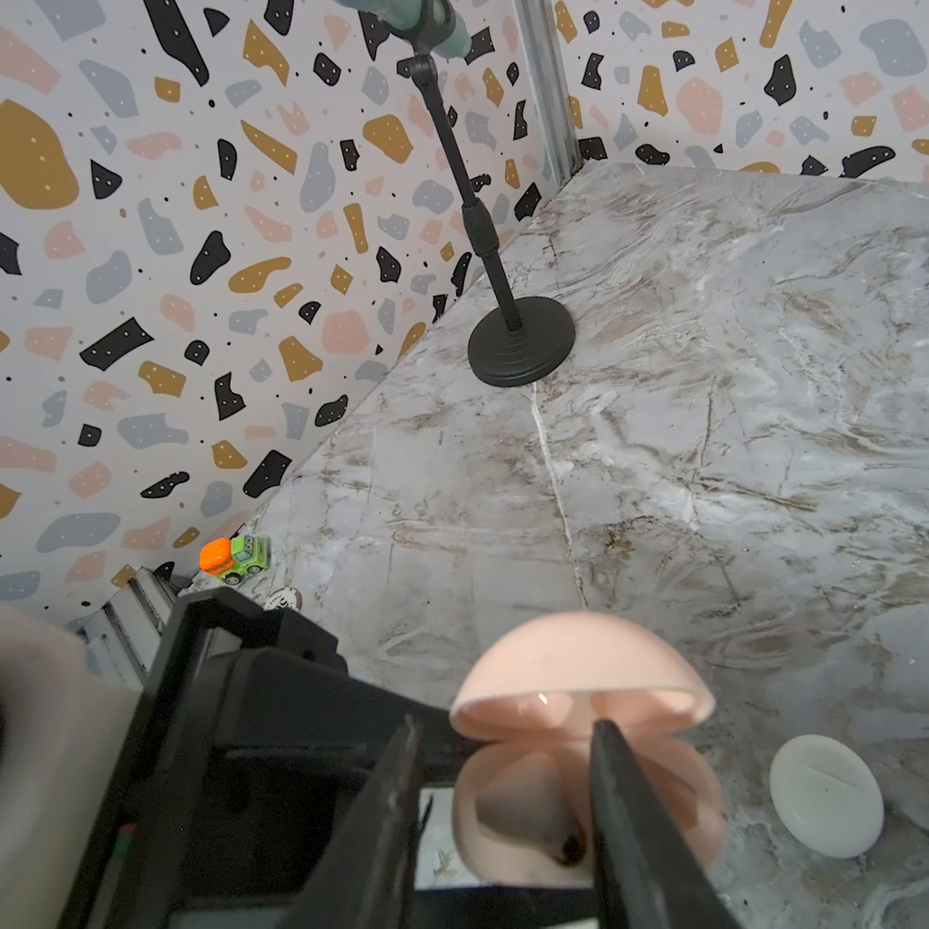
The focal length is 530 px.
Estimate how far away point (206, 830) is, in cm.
10.7
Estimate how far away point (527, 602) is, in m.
0.393
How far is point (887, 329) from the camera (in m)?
0.434
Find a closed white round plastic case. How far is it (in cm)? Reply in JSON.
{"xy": [824, 796], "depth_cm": 26.4}
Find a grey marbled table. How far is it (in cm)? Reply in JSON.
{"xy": [828, 391], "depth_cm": 41.8}
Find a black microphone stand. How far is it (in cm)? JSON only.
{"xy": [518, 342], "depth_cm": 54.2}
